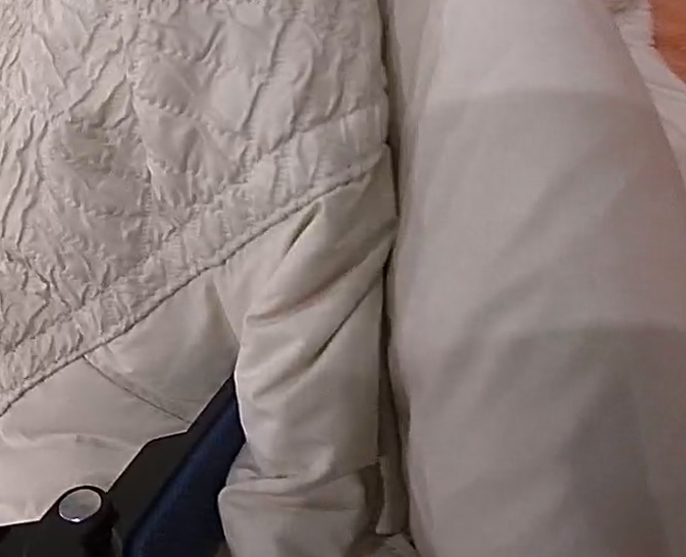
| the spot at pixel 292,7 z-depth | 9.6 cm. |
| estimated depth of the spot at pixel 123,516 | 7.9 cm. |
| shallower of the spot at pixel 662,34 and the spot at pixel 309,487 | The spot at pixel 309,487. |
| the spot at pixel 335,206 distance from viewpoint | 8.9 cm. |
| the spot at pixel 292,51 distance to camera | 9.5 cm. |
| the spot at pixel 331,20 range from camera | 9.4 cm. |
